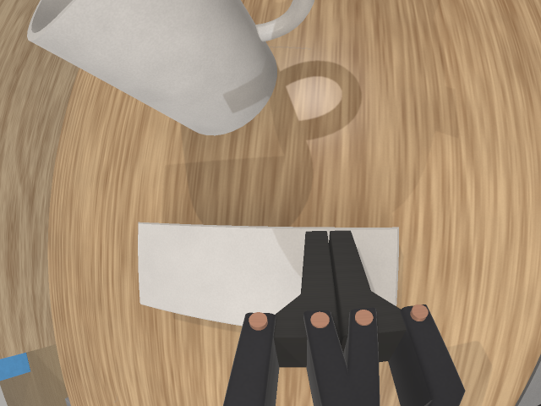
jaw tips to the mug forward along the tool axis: 2.4 cm.
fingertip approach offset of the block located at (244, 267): 0.7 cm.
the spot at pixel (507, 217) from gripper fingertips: 9.7 cm.
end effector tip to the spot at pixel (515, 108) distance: 13.1 cm.
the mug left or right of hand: Left.
